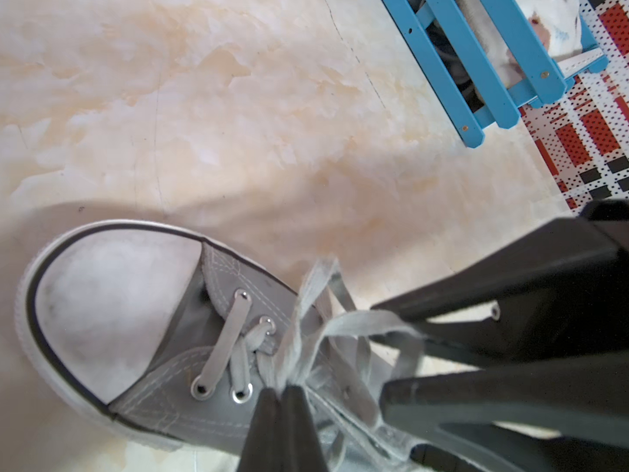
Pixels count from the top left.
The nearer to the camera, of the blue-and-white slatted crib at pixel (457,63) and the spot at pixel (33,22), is the spot at pixel (33,22).
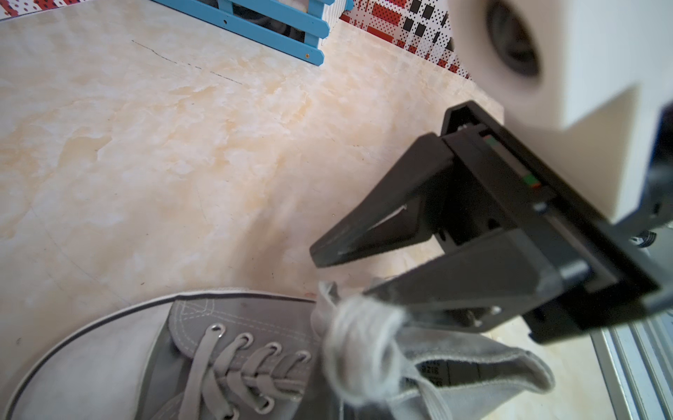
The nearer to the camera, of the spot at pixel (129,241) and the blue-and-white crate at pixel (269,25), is the spot at pixel (129,241).
